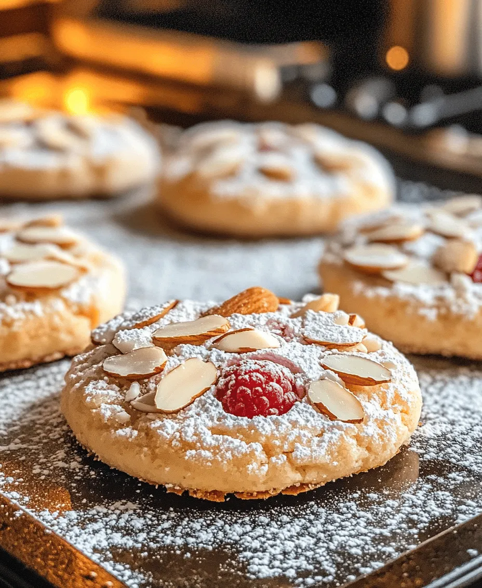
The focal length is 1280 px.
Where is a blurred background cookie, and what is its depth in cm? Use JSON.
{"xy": [271, 178], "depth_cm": 41.0}
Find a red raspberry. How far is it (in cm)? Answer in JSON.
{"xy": [257, 388], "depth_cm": 26.6}
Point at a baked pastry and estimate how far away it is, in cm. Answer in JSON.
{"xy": [240, 396], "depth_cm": 26.6}
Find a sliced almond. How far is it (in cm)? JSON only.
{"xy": [190, 332], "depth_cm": 28.5}
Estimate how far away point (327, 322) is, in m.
0.293
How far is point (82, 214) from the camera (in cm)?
42.7
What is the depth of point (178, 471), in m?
0.264
